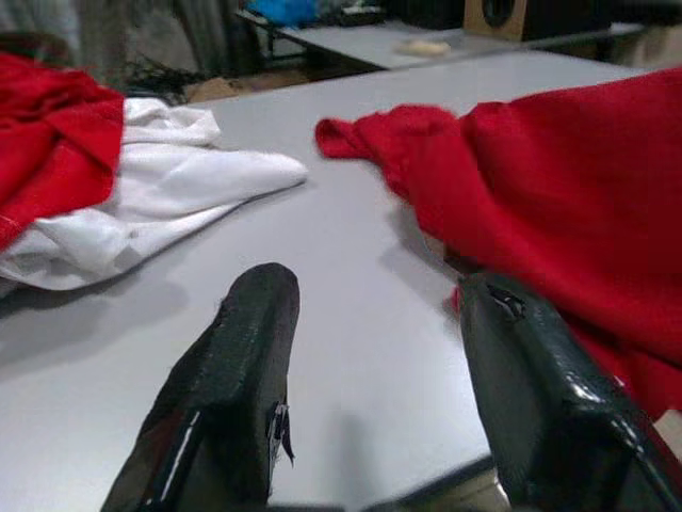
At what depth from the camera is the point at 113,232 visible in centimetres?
26.5

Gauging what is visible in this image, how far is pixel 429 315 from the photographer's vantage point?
0.875ft

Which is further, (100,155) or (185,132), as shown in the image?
(185,132)

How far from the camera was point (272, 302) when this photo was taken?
78 mm

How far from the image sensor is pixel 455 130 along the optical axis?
0.300 m

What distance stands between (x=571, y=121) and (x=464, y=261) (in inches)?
4.30

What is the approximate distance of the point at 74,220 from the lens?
0.838ft

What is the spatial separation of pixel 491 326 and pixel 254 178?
0.338m

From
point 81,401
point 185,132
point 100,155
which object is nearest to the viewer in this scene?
point 81,401

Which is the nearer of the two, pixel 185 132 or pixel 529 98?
pixel 529 98

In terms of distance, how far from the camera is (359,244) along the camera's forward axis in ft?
1.089

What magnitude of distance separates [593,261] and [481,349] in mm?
182

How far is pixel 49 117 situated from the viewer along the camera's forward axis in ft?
0.990

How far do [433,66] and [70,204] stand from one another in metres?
0.728

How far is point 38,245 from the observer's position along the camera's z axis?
0.239m

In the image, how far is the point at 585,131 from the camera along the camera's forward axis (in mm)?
233

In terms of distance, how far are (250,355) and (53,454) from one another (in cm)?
19.0

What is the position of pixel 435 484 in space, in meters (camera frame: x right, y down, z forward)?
(0.040, 0.098, 0.187)

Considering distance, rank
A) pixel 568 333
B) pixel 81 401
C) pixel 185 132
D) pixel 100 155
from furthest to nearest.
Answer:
pixel 185 132
pixel 100 155
pixel 81 401
pixel 568 333

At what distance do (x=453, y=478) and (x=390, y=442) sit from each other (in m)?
0.031

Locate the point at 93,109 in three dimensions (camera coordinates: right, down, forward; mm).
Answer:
(-190, -114, 326)

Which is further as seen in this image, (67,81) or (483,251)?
(67,81)

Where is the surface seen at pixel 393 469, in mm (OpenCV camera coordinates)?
(23, 94, 192)
